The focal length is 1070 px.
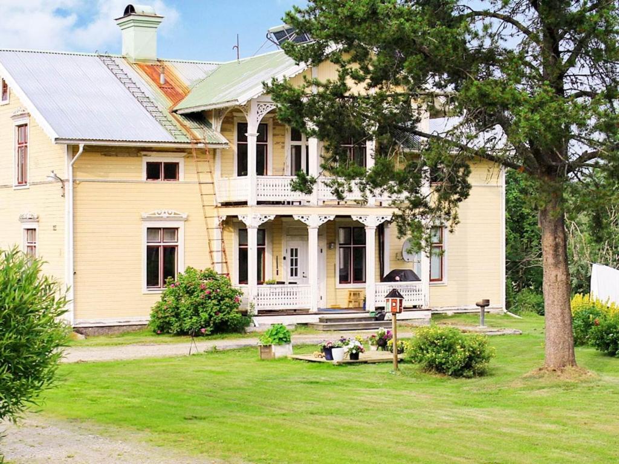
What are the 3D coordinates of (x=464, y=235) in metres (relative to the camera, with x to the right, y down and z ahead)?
(5.11, 0.11, 35.44)

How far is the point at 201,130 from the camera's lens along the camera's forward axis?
31.4 meters

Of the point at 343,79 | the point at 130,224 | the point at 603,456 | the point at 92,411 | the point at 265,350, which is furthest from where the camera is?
the point at 130,224

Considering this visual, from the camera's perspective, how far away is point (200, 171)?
31172 millimetres

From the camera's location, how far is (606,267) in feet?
89.0

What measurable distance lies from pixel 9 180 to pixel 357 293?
36.6ft

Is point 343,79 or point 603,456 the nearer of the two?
point 603,456

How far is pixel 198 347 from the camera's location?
26547 millimetres

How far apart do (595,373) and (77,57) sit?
2052 centimetres

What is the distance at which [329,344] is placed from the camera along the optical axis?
75.9 ft

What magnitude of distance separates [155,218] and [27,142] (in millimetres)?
4586

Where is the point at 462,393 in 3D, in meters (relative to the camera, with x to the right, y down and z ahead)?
(2.73, 2.87, 19.17)

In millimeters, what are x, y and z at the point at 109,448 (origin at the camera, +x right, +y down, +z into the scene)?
(-2545, 2760, 13688)

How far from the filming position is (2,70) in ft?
104

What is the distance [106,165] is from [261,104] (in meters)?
4.63

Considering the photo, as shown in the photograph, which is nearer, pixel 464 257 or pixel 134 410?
pixel 134 410

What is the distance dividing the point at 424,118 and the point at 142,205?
9.43 m

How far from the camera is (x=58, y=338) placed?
11.8 metres

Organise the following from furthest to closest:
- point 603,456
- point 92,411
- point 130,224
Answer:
1. point 130,224
2. point 92,411
3. point 603,456

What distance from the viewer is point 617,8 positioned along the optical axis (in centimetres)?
1812

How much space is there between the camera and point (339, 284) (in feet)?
109

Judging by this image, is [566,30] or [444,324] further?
[444,324]

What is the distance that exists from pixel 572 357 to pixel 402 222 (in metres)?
4.04
